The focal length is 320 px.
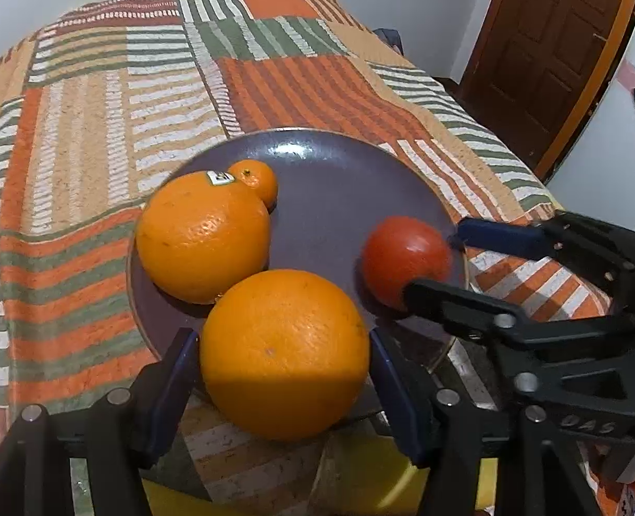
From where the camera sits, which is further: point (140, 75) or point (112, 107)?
point (140, 75)

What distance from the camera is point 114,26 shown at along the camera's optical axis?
0.854 feet

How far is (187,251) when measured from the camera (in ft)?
0.41

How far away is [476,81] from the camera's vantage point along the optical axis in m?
1.69

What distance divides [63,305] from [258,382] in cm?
14.1

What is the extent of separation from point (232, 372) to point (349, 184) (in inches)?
6.10

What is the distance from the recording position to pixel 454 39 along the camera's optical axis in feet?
5.20

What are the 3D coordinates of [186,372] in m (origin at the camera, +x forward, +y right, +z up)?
(0.092, -0.041, -0.037)

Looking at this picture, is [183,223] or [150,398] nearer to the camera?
[150,398]

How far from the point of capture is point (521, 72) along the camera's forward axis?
4.548 feet

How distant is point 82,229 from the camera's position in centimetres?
17.2

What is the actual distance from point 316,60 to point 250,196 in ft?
0.95

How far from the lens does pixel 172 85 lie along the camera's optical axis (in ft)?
0.85

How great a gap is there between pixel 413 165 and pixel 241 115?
152mm

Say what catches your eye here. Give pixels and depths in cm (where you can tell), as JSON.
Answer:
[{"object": "red-orange fruit", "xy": [406, 258], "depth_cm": 14.6}, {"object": "small mandarin", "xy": [254, 178]}, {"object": "dark purple plate", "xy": [335, 176], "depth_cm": 21.6}, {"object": "brown door", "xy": [556, 19]}, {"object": "sticker", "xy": [221, 178], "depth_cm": 14.1}]

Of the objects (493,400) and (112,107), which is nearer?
(493,400)

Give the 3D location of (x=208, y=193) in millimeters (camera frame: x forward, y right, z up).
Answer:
(134, -48, 29)

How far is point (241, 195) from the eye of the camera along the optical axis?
141 mm
